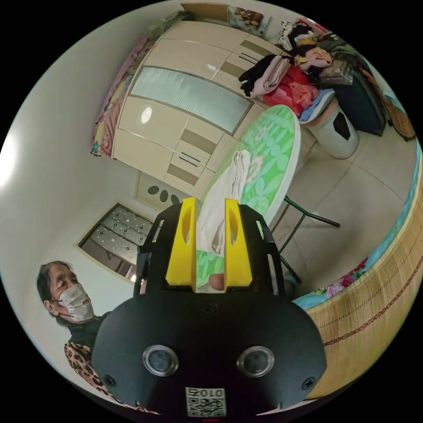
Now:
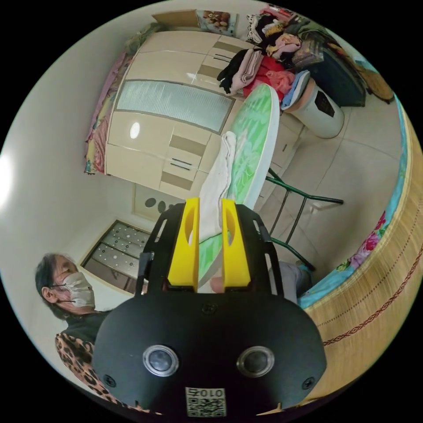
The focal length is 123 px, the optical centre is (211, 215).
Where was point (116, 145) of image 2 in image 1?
[126, 131]
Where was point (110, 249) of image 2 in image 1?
[109, 231]
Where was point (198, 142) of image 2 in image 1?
[209, 139]
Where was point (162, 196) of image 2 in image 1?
[166, 186]
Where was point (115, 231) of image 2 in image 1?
[115, 214]
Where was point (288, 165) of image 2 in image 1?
[294, 176]
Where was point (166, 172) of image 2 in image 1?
[173, 165]
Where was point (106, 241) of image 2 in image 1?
[105, 223]
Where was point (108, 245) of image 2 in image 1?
[106, 228]
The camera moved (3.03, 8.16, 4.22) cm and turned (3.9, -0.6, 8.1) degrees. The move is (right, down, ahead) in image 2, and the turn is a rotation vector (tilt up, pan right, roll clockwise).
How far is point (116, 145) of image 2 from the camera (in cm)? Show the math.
In image 1: (126, 131)
Lens distortion: too large to triangulate
Estimated depth ≈ 124.7 cm
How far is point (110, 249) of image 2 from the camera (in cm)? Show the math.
In image 1: (109, 231)
Lens distortion: too large to triangulate
Estimated depth ≈ 205.7 cm
